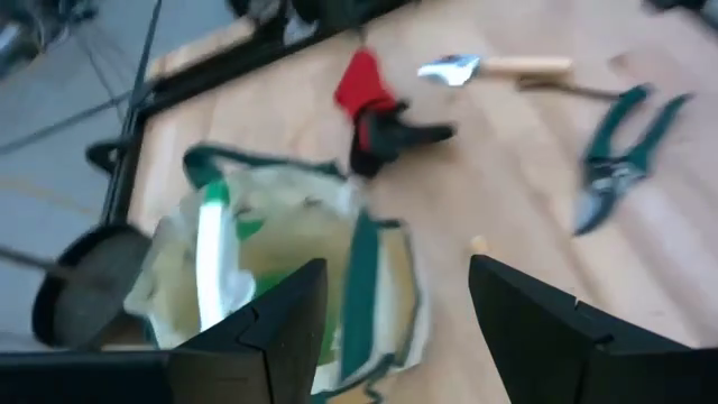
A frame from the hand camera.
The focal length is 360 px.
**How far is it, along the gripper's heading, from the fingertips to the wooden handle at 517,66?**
33.5 centimetres along the approach axis.

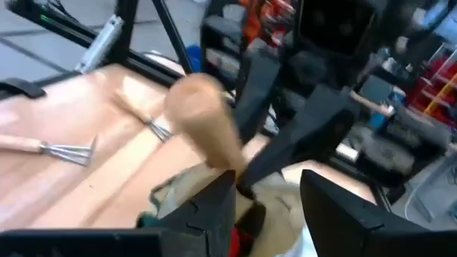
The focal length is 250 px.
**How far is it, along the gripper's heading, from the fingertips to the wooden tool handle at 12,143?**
17.8 centimetres along the approach axis.

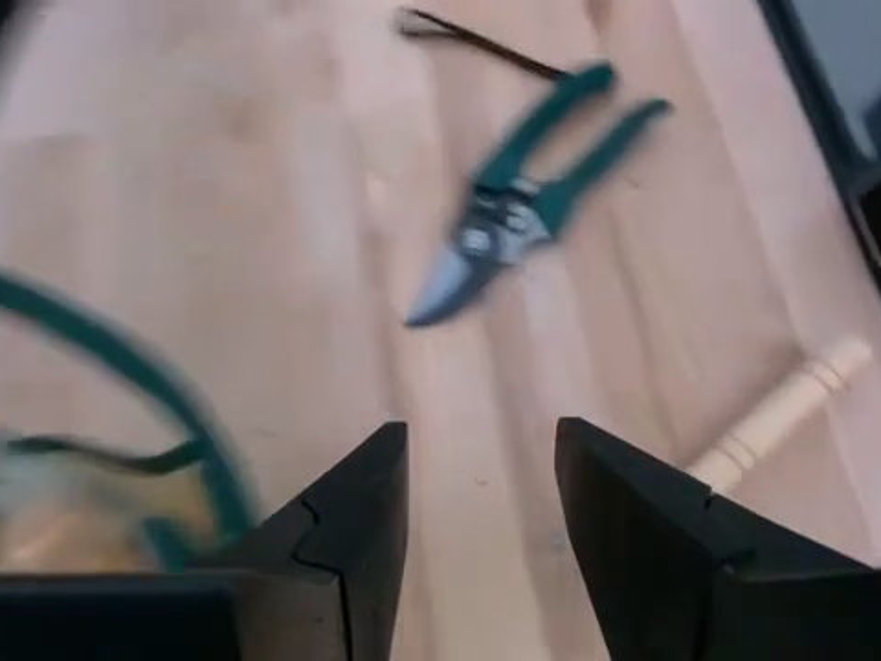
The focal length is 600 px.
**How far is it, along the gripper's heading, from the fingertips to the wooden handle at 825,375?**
12.1 centimetres along the approach axis.

